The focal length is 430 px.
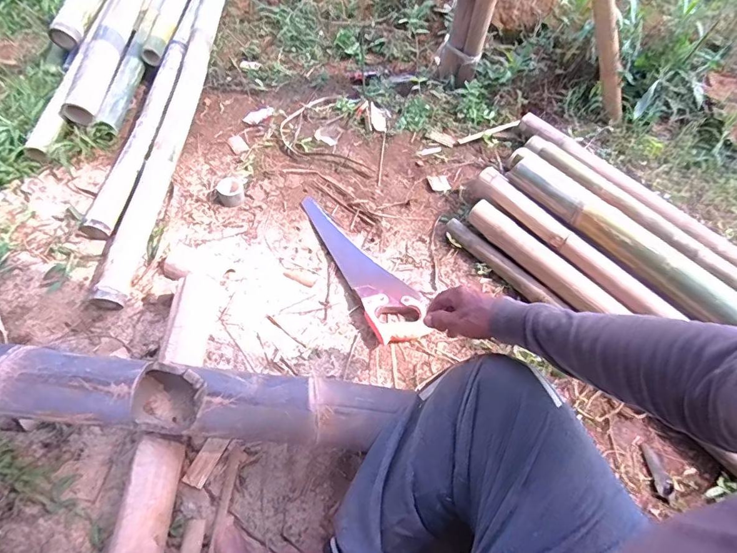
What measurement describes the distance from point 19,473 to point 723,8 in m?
2.097

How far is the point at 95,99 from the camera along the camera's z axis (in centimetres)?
120.8

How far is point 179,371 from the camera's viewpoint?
635 millimetres

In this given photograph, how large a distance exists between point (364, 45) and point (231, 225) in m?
0.862

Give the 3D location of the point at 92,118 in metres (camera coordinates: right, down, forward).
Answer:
(-0.773, -0.442, 1.197)

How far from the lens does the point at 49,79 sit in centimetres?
131.4

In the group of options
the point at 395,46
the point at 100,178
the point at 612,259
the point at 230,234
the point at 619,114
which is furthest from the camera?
the point at 395,46

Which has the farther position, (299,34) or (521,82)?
(299,34)

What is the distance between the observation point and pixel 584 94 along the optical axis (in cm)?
128.6

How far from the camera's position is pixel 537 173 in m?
0.987

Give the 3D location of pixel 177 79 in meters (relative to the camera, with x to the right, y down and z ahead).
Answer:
(-0.557, -0.572, 1.244)

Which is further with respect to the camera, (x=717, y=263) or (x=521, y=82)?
(x=521, y=82)

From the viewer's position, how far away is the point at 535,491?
1.567 ft

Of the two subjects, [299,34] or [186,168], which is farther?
[299,34]

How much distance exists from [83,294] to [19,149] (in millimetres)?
552

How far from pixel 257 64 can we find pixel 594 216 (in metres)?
1.171

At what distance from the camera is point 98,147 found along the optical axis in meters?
1.186

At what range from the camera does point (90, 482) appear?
0.689 m

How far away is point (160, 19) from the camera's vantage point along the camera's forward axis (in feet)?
4.626

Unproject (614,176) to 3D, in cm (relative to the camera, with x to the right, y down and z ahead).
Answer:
(62.8, -25.6, 109.0)

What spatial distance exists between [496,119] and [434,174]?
287mm

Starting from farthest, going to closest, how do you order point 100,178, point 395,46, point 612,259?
point 395,46
point 100,178
point 612,259

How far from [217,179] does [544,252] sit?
83.2cm
